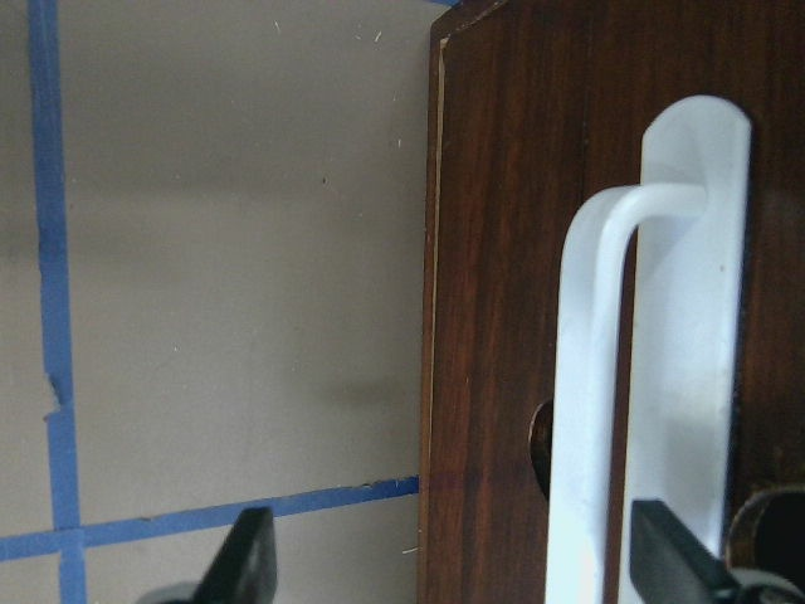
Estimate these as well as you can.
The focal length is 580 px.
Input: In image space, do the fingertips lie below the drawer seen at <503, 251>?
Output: Yes.
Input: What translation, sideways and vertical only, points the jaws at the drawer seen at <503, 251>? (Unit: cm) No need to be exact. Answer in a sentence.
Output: Aligning the claw with the drawer seen at <503, 251> in the end effector's frame takes 3 centimeters right and 7 centimeters up.
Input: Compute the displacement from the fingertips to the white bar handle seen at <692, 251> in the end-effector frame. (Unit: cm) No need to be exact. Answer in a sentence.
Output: Using the gripper's own axes, the move from the fingertips to the white bar handle seen at <692, 251> is 6 centimeters right, 7 centimeters up and 2 centimeters back.
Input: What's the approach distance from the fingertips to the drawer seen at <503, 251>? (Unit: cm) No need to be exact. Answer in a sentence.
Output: Depth-wise, along the approach, the drawer seen at <503, 251> lies in front of the fingers by 7 centimeters.
